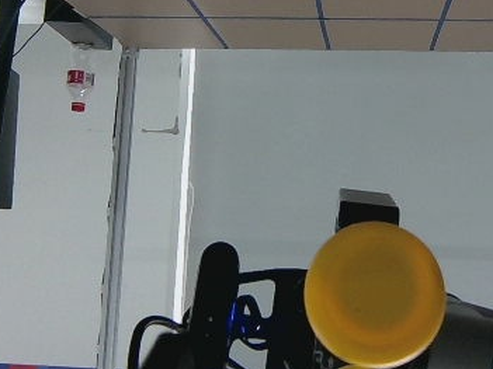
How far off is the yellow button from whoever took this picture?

18 cm.

